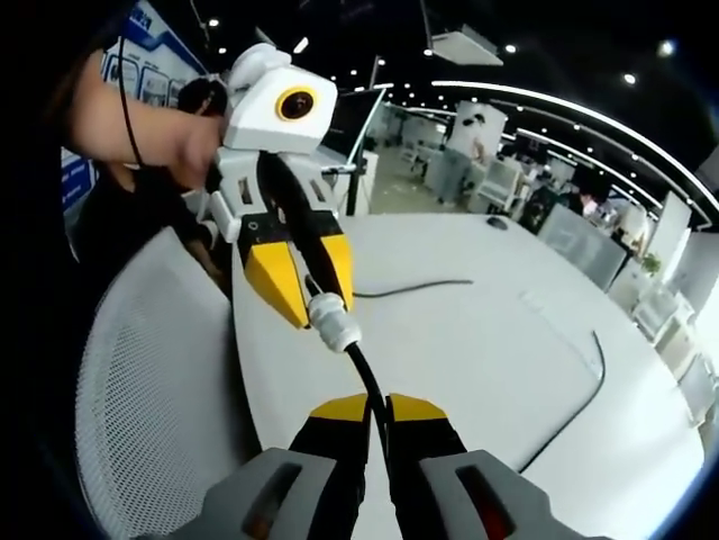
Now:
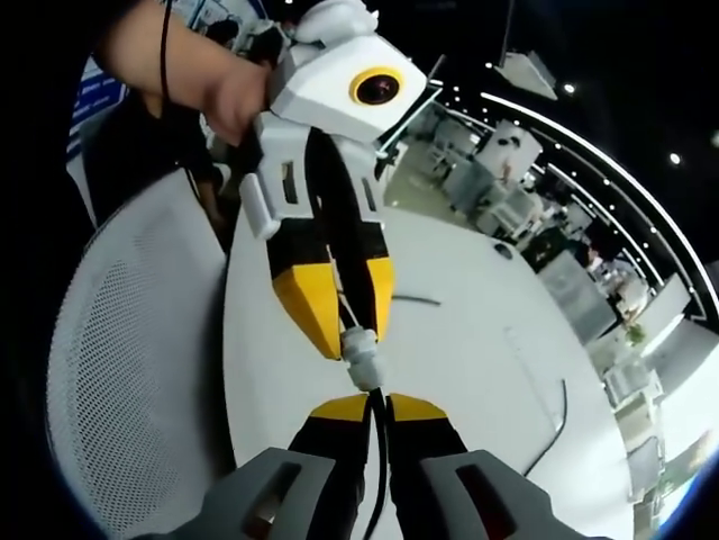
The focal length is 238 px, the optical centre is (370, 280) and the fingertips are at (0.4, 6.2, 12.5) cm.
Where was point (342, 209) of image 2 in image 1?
[294, 205]
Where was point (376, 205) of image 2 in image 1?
[326, 197]
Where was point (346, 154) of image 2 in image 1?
[293, 165]
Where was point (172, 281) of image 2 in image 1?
[183, 330]
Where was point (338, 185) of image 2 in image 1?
[288, 187]
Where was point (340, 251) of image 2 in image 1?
[298, 236]
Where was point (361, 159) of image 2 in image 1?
[307, 166]
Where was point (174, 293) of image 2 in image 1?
[187, 340]
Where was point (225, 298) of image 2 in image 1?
[235, 336]
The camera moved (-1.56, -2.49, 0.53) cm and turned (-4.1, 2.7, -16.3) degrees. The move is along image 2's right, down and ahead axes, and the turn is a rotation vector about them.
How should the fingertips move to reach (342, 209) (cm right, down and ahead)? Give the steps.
Same point in image 1: (294, 205)
Lens distortion: too large to triangulate
Estimated depth ≈ 13.3 cm
Right of the camera = (x - centre x) · depth / focal length = (342 - 370) · 13.3 / 238 = -1.6 cm
Down from the camera = (y - centre y) · depth / focal length = (209 - 280) · 13.3 / 238 = -4.0 cm
Offset = (right, down, depth) - fingertips = (-1.6, -4.0, 13.3) - (0.4, 6.2, 12.5) = (-2.0, -10.2, 0.8) cm
Would the fingertips close on that exact spot? no
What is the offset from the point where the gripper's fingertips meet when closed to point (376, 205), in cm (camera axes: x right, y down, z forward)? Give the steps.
Same point in image 1: (326, 197)
Lens distortion: small
Corrected for the turn = (326, 197) rotated by (4.1, -2.7, 16.3) degrees = (342, 166)
Shift in y = 166 - 205 = -39 px
Pixels from centre = 166 - 280 = -114 px
Depth = (focal length · move down - pixels from centre · move ahead) / shift = (238 · (-2.49) - (-114) · 0.53) / (-39) = (-592.62 - (-60.42)) / (-39) = -532.2 / (-39) = 13.6 cm
Right of the camera ≈ 0.4 cm
Down from the camera ≈ -4.5 cm
Offset = (right, down, depth) - fingertips = (0.4, -4.5, 13.6) - (0.4, 6.2, 12.5) = (0.0, -10.7, 1.1) cm
Would the fingertips close on that exact spot? no
